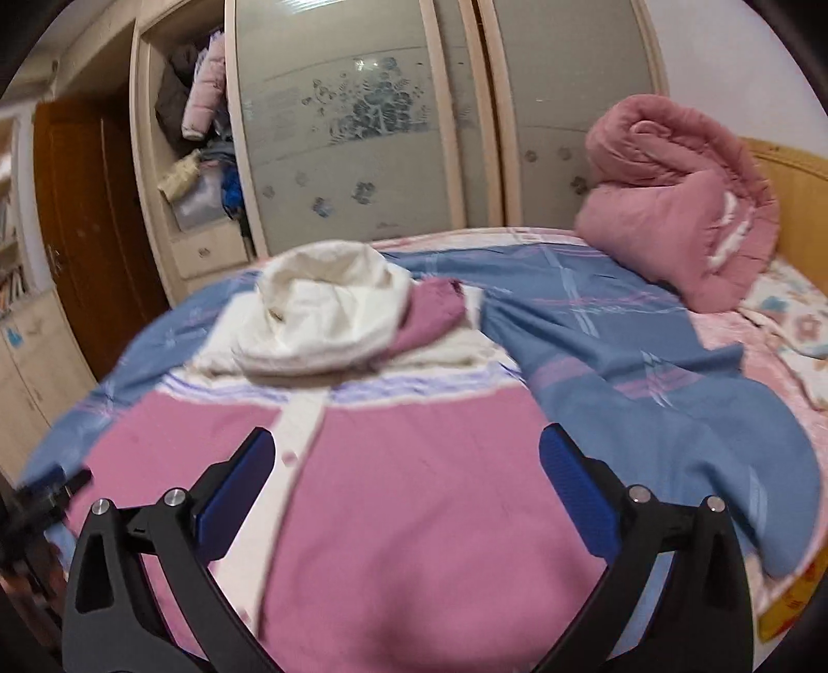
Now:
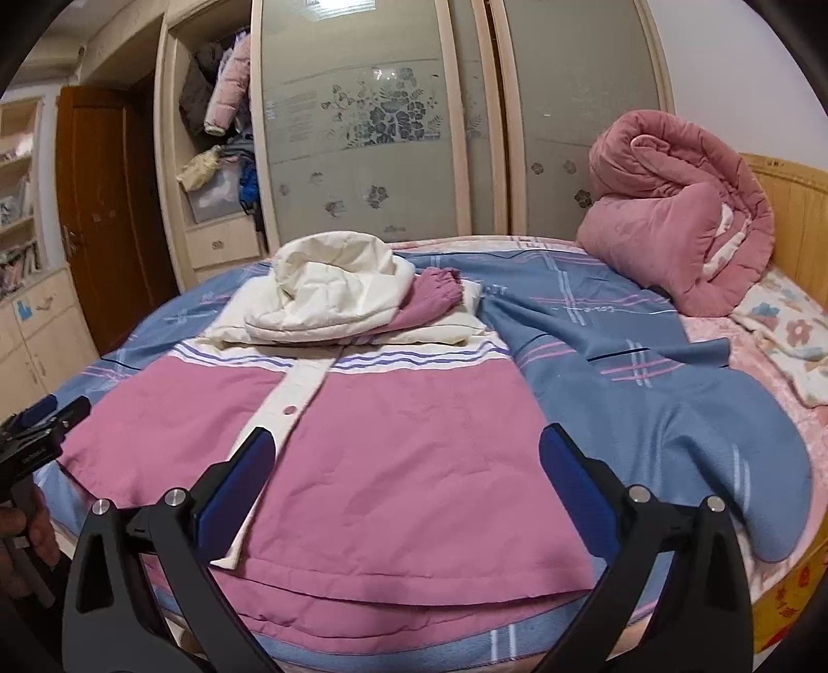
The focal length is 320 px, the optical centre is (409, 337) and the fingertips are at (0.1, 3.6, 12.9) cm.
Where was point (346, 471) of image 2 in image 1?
[358, 533]
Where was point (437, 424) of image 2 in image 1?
[451, 472]
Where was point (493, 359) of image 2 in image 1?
[505, 385]
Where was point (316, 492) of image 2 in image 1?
[329, 555]
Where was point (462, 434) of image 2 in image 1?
[479, 484]
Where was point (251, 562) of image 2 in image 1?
[270, 629]
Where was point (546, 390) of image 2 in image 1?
[562, 415]
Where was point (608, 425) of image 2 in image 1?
[629, 452]
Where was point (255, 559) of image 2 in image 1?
[273, 628]
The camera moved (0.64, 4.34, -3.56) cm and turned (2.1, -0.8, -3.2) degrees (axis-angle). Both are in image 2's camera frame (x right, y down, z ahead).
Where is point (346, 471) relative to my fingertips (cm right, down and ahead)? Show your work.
Same point in image 1: (358, 533)
Lens distortion: too large to triangulate
Depth ≈ 23.4 cm
Right of the camera ≈ -5.0 cm
Down from the camera ≈ 10.6 cm
From the fingertips = (right, down, depth) − fingertips = (-5.0, 10.6, 23.4) − (0.1, 3.6, 12.9) = (-5.1, 7.0, 10.5) cm
Between the fingers? no
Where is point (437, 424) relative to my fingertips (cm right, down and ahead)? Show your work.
Same point in image 1: (451, 472)
Lens distortion: too large to triangulate
Depth ≈ 27.5 cm
Right of the camera ≈ 2.5 cm
Down from the camera ≈ 7.7 cm
From the fingertips = (right, down, depth) − fingertips = (2.5, 7.7, 27.5) − (0.1, 3.6, 12.9) = (2.4, 4.1, 14.6) cm
Between the fingers? no
